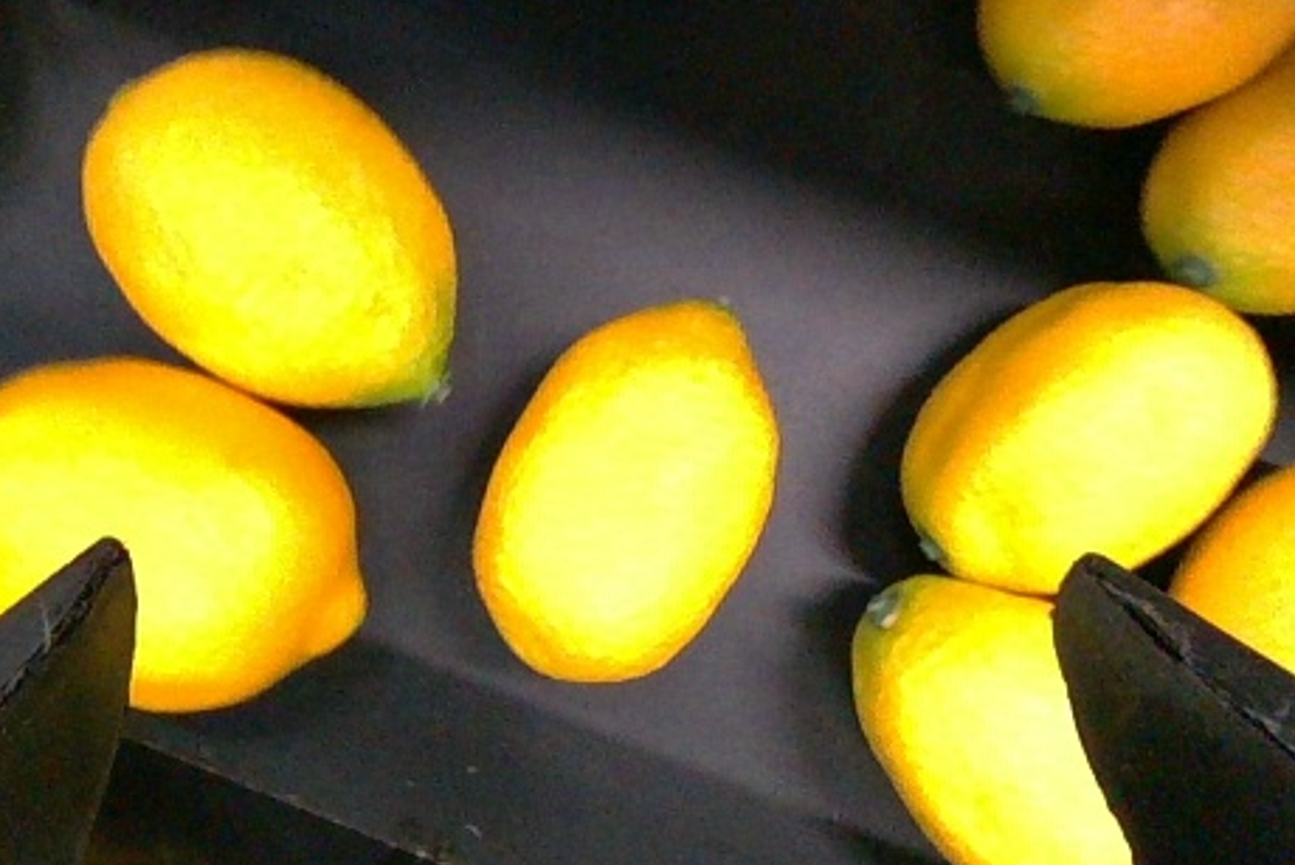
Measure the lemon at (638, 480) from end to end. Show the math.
Real size ≈ 8.0 cm
Endpoints: (525, 662), (739, 321)
Size in pixels = √((739 - 525)² + (662 - 321)²) = 403 px
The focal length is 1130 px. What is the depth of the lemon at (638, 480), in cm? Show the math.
Distance = focal length × real size / size in pixels = 1130 × 8.0 / 403 = 22.4 cm
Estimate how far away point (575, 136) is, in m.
0.273
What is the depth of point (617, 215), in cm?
27.0
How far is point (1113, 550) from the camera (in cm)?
21.7
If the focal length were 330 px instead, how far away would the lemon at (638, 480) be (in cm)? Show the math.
Distance = focal length × real size / size in pixels = 330 × 8.0 / 403 = 6.6 cm
